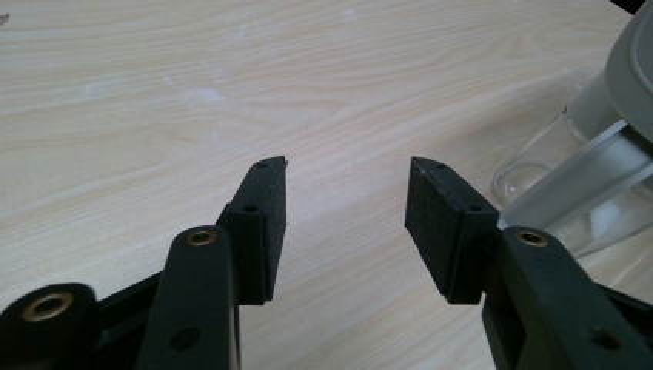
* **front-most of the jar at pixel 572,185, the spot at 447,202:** spot at 447,202
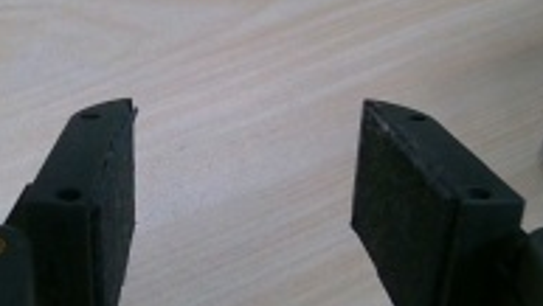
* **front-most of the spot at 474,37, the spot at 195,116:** spot at 195,116
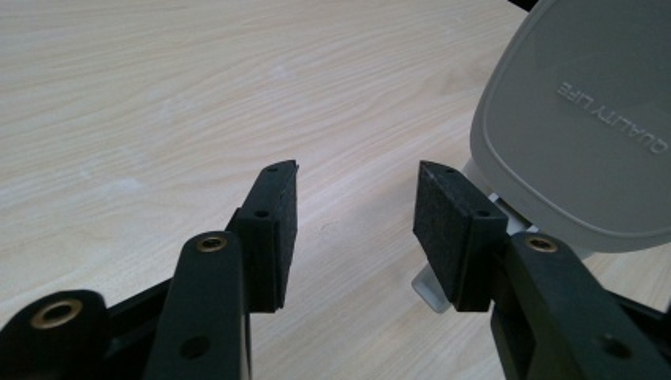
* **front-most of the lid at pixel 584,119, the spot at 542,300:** spot at 542,300
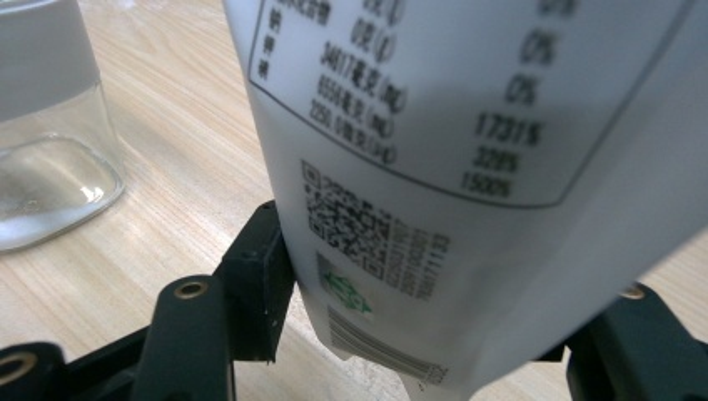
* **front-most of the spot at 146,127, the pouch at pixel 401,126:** pouch at pixel 401,126
